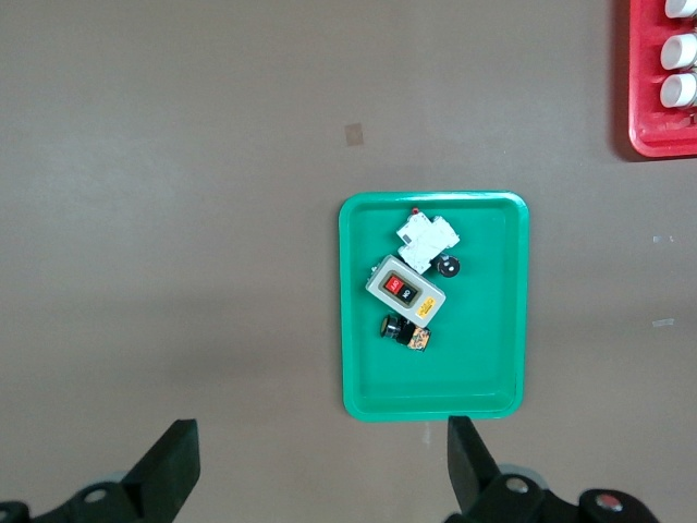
the green tray width (real): 262 millimeters
camera-to-green tray distance: 636 millimeters
